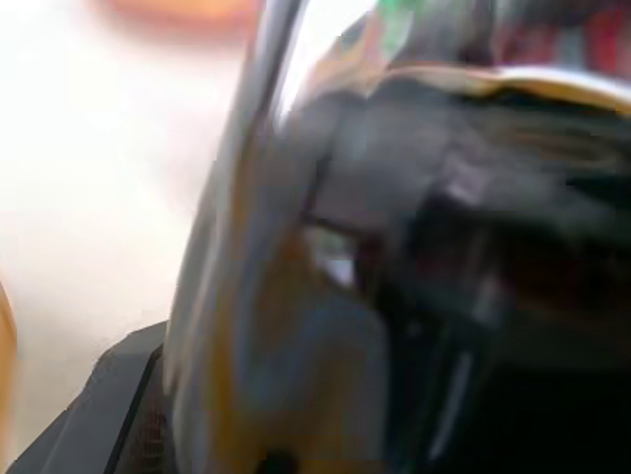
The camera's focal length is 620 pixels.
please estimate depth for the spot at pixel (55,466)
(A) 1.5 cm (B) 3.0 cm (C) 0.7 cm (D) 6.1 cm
D
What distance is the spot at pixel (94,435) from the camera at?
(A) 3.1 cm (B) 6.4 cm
B
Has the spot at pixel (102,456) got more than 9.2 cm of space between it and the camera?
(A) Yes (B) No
B
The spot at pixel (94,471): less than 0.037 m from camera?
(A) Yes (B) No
B
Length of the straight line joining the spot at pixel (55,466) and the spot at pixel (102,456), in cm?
0.5 cm.
